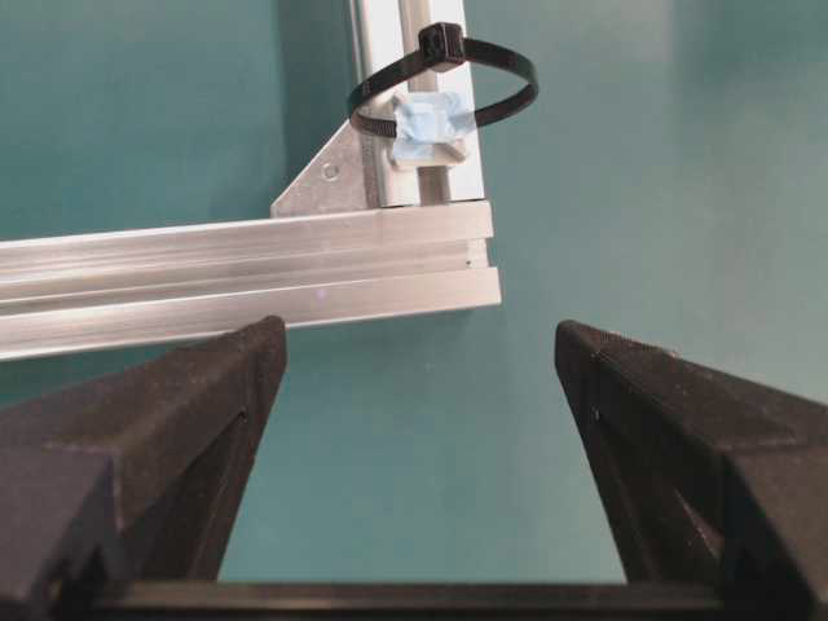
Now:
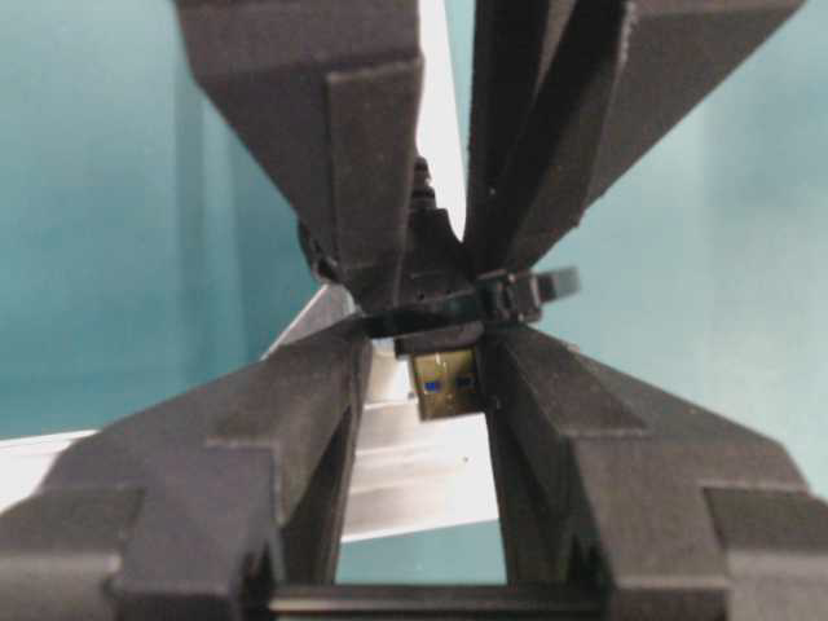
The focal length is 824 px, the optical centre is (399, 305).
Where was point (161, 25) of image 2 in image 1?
out of view
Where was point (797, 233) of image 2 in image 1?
[746, 98]
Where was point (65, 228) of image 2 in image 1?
[130, 75]
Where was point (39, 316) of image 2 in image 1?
[109, 147]
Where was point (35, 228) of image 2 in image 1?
[106, 75]
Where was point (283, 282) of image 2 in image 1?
[311, 125]
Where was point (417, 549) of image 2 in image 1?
[423, 350]
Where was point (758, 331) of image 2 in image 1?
[712, 179]
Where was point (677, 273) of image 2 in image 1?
[643, 128]
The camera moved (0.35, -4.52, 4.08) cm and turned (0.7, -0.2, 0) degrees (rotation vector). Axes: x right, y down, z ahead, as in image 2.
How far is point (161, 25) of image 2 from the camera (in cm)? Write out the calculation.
Match in image 1: out of view, so can't triangulate
Depth ≈ 20.5 cm
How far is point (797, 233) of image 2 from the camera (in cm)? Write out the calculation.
Match in image 1: (746, 98)
Lens distortion: small
With the camera's turn undone = (746, 98) rotated by (-0.7, 0.2, 0) degrees = (748, 108)
Shift in y = 108 − 233 = -125 px
Pixels from centre = 108 − 305 = -197 px
Depth = (focal length × move down − pixels from centre × move ahead) / shift = (824 × (-4.52) − (-197) × 4.08) / (-125) = (-3724.48 − (-803.76)) / (-125) = -2920.72 / (-125) = 23.4 cm
